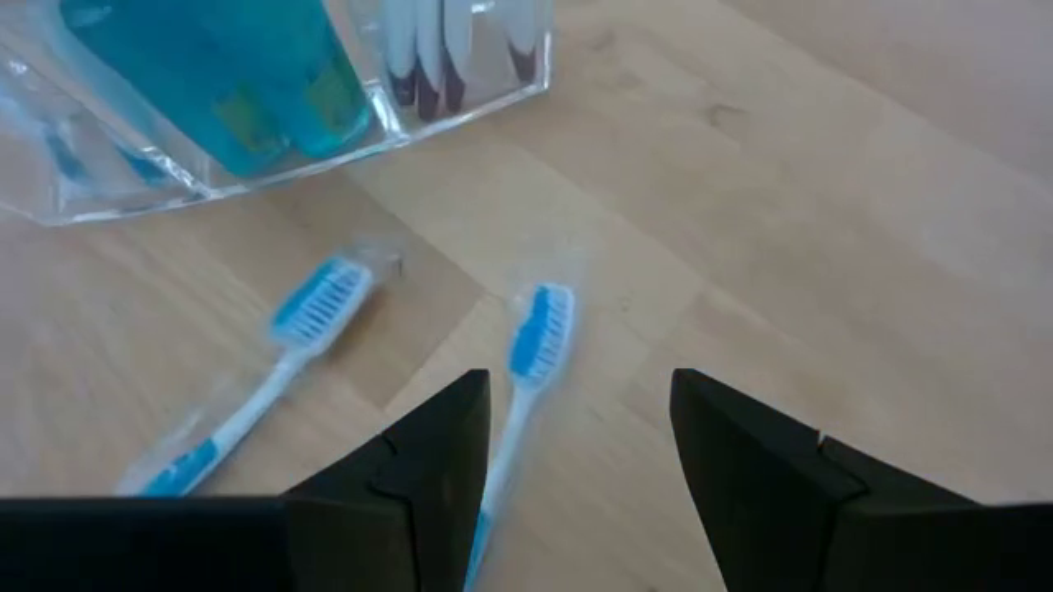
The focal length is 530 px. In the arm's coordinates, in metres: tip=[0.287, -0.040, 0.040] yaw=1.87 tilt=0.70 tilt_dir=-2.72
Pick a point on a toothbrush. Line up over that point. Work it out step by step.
Toothbrush: at (543, 342)
Spot straight below the gripper: (581, 414)
Offset right in the image ≈ -0.010 m
Offset up in the image ≈ 0.019 m
Image right, in the arm's axes = (cos(yaw), sin(yaw)) = (cos(1.87), sin(1.87)) = (-0.295, 0.956)
Image up, in the arm's axes = (-sin(yaw), cos(yaw)) = (-0.956, -0.295)
Move = offset right * image right + offset up * image up = -0.010 * (-0.295, 0.956) + 0.019 * (-0.956, -0.295) = (-0.015, -0.015) m
New position = tip + move = (0.287, -0.040) + (-0.015, -0.015) = (0.272, -0.055) m
Distance to move = sqrt((-0.015)^2 + (-0.015)^2) = 0.021 m
Lined up before moving (within 0.02 m)? 0.021 >= 0.02, so no
